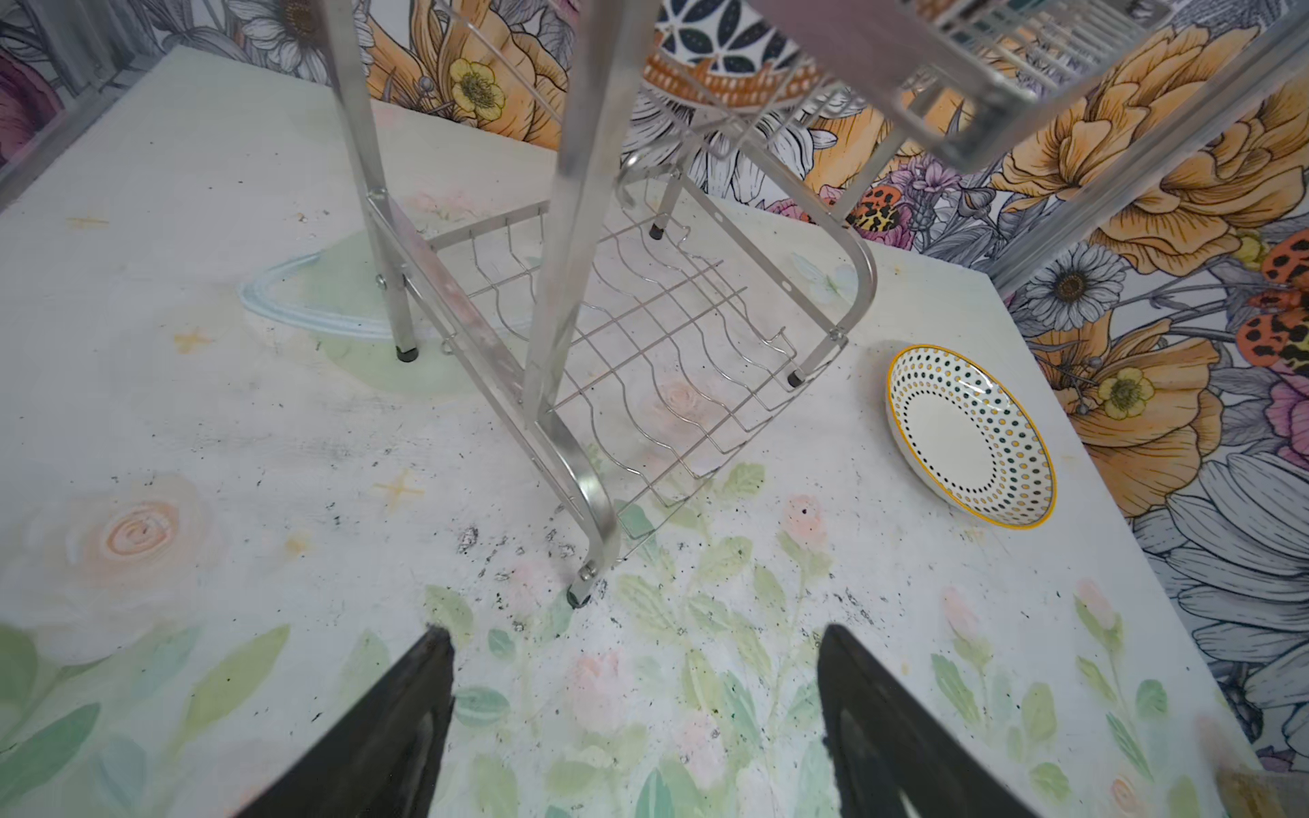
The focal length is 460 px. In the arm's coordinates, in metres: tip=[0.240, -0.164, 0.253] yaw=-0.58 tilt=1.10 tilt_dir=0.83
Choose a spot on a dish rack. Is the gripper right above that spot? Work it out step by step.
Dish rack: at (629, 359)
Spot straight below the gripper: (517, 711)
Offset right in the image ≈ 0.067 m
Offset up in the image ≈ 0.265 m
Image right, in the arm's axes = (cos(yaw), sin(yaw)) = (cos(-0.58), sin(-0.58)) = (0.836, -0.548)
Image up, in the arm's axes = (-sin(yaw), cos(yaw)) = (0.548, 0.836)
Move = offset right × image right + offset up × image up = 0.067 × (0.836, -0.548) + 0.265 × (0.548, 0.836) = (0.201, 0.185) m
Target = tip + move = (0.240, -0.164) + (0.201, 0.185) = (0.441, 0.021) m
Distance to move = √(0.201² + 0.185²) = 0.273 m
Lined up (within 0.02 m)? 0.273 ≥ 0.02, so no
